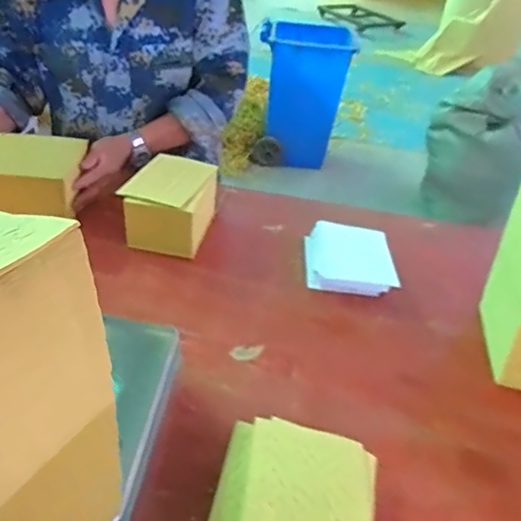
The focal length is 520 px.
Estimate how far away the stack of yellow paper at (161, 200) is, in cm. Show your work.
Opposite edges: (169, 155), (169, 255)
Actual size: about 17.6 cm
Apparent size = 255 - 155 = 100 px
Distance = focal length * actual size / apparent size = 520 * 17.6 / 100 = 91.5 cm
